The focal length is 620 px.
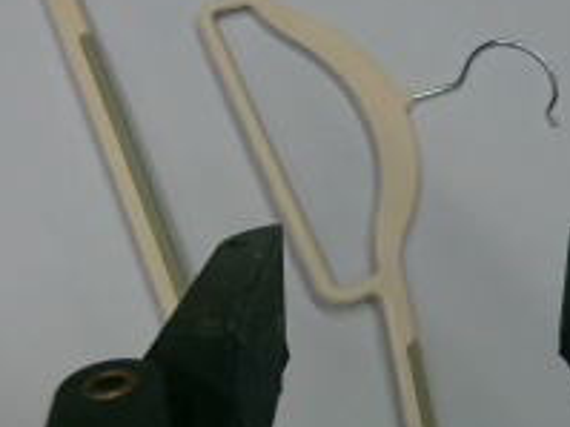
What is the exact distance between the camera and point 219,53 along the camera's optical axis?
29.0 cm

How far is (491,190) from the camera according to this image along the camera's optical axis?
0.272 metres

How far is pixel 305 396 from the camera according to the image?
23.8cm

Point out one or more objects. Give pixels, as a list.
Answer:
- hanger (388, 179)

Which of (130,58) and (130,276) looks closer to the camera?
(130,276)

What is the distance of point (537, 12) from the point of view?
1.022 feet

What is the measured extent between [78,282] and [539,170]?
0.669 feet

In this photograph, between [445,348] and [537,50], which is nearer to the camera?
[445,348]

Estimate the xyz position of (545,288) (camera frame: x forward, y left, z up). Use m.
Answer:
(0.256, -0.113, -0.032)

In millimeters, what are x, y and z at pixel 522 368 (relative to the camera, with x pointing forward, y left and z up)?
(244, -98, -64)

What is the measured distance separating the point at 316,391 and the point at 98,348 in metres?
0.083

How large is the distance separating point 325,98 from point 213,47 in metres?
0.055

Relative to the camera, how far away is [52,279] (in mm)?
252

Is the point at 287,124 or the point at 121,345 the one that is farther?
the point at 287,124

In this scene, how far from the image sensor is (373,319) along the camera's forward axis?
9.82 inches

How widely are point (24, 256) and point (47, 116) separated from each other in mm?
61

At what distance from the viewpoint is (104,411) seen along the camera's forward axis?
0.216 ft

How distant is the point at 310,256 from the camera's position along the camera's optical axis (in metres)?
0.256
